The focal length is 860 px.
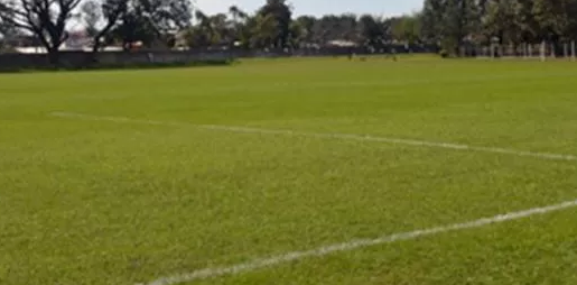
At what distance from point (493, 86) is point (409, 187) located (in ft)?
69.2

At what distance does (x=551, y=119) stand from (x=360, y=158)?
6196 millimetres

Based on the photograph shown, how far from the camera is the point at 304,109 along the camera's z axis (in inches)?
813

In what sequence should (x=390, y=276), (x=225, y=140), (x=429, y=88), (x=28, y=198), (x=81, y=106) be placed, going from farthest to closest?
1. (x=429, y=88)
2. (x=81, y=106)
3. (x=225, y=140)
4. (x=28, y=198)
5. (x=390, y=276)

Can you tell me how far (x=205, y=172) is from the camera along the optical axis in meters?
10.2

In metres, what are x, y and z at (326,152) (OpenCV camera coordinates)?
(0.53, 0.13, 11.96)

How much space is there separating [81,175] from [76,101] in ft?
56.3

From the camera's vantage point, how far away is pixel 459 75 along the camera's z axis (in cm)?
4134

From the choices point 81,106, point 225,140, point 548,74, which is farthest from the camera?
point 548,74

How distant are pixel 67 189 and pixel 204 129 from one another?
275 inches

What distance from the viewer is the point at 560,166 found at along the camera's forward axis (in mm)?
9831

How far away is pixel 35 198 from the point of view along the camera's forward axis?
8729 millimetres

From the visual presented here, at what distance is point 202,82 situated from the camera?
41.0m

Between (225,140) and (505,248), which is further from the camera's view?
(225,140)

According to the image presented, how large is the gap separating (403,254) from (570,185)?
3296 mm

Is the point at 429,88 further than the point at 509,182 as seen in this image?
Yes

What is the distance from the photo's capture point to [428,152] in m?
11.5

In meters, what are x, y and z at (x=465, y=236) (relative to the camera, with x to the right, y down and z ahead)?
(1.31, 0.69, 6.39)

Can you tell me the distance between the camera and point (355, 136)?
14.0 m

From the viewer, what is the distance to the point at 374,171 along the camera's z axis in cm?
997

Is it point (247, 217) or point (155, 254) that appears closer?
point (155, 254)

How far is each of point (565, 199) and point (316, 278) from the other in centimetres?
338

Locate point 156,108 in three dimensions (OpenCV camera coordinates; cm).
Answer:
(-351, -91, 2283)
